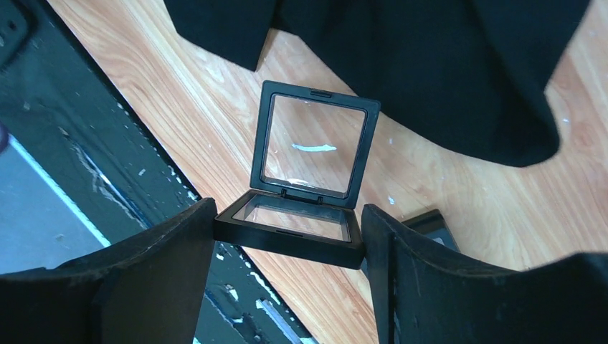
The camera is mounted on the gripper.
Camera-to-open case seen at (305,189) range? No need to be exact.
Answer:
I'd say 20 centimetres.
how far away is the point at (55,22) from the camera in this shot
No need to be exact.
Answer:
Roughly 24 centimetres.
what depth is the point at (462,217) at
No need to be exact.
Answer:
Looks like 23 centimetres.
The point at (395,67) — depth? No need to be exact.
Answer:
The camera is 17 centimetres from the point at (395,67).
